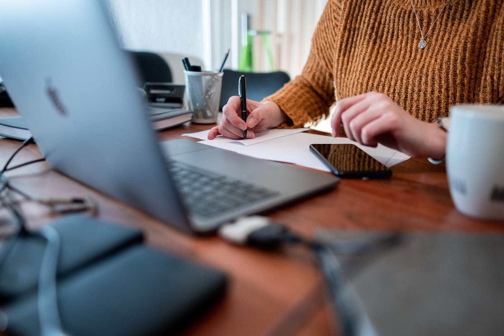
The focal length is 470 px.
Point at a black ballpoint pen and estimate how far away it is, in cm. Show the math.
Position in the image: (243, 101)
Endpoints: (241, 75), (245, 138)
Size in the image = sqrt((245 - 241)**2 + (138 - 75)**2) = 63 px
Real size ~ 12.4 cm
Depth = focal length * real size / size in the image = 470 * 12.4 / 63 = 92.5 cm
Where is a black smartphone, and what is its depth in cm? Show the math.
Position in the image: (349, 160)
Endpoints: (310, 147), (390, 175)
Size in the image = sqrt((390 - 310)**2 + (175 - 147)**2) = 85 px
Real size ~ 12.7 cm
Depth = focal length * real size / size in the image = 470 * 12.7 / 85 = 70.2 cm
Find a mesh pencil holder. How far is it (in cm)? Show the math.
Position in the image: (203, 95)
Endpoints: (202, 72), (205, 123)
Size in the image = sqrt((205 - 202)**2 + (123 - 72)**2) = 51 px
Real size ~ 11.7 cm
Depth = focal length * real size / size in the image = 470 * 11.7 / 51 = 107.8 cm
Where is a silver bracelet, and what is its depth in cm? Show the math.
Position in the image: (446, 129)
Endpoints: (435, 164), (445, 117)
Size in the image = sqrt((445 - 435)**2 + (164 - 117)**2) = 48 px
Real size ~ 7.1 cm
Depth = focal length * real size / size in the image = 470 * 7.1 / 48 = 69.5 cm
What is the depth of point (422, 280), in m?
0.40
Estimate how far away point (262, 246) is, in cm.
45.5
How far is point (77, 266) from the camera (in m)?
0.41
